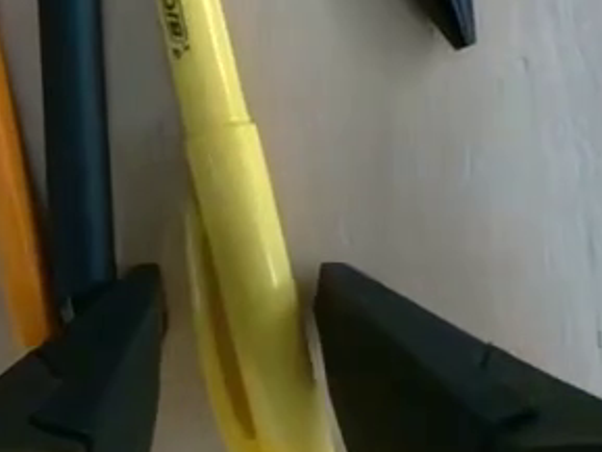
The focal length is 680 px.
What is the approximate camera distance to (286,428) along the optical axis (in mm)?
90

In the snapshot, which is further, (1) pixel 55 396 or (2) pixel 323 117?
(2) pixel 323 117

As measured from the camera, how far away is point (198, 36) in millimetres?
84

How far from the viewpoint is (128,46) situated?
92 mm

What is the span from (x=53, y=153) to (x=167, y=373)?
0.116ft

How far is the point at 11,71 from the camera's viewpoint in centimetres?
9.0

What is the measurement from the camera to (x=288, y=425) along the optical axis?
3.54 inches

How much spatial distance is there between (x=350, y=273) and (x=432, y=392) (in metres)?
0.030

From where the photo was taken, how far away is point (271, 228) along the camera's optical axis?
0.088 meters

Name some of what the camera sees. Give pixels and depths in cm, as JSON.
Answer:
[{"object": "yellow highlighter", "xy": [223, 207], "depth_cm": 8.6}, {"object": "dark pen", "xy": [71, 84], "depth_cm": 8.6}]

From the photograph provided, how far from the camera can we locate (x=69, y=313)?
8.7cm

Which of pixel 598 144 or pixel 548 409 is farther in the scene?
pixel 598 144

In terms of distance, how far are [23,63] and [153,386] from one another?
4.8cm

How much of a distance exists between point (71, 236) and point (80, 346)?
19mm

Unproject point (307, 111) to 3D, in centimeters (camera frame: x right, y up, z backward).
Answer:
(0.1, 1.6, -9.5)

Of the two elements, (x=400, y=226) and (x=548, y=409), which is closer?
(x=548, y=409)

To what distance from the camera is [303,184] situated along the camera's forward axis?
0.313 ft

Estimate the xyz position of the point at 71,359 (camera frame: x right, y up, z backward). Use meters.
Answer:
(-0.024, -0.014, -0.069)
